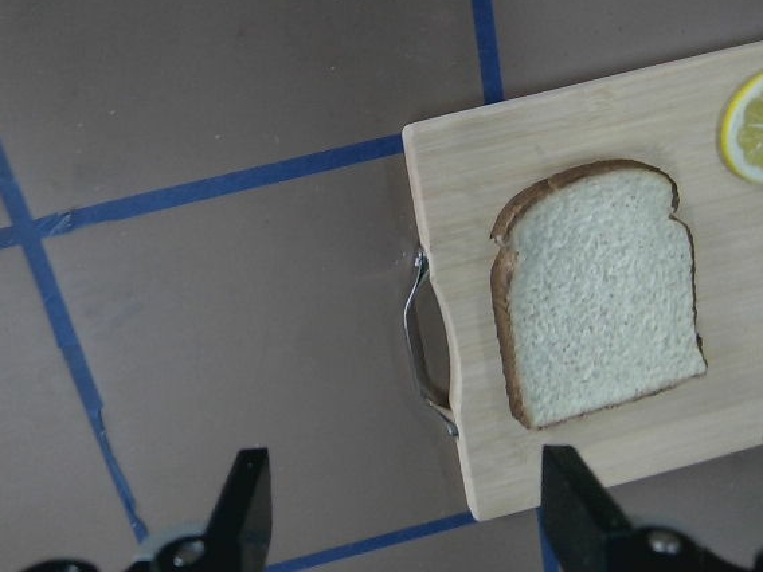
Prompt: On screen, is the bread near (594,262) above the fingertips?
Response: yes

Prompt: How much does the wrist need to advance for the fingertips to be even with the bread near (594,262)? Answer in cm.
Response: 16.0 cm

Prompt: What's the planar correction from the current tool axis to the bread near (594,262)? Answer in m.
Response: 0.108 m to the right, then 0.037 m up

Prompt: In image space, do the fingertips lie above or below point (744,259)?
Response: below

